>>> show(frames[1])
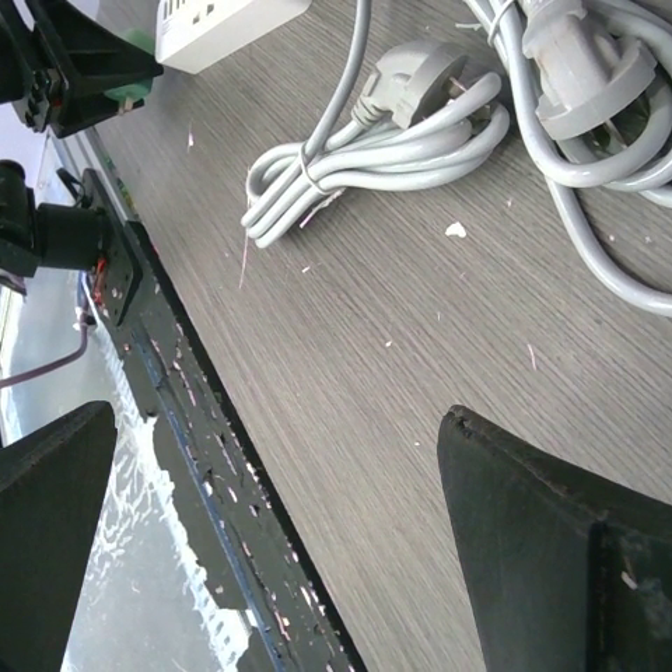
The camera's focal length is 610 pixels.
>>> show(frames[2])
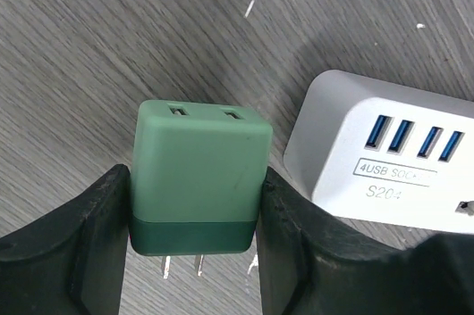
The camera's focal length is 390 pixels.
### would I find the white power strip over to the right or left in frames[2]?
right

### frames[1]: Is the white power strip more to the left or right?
left

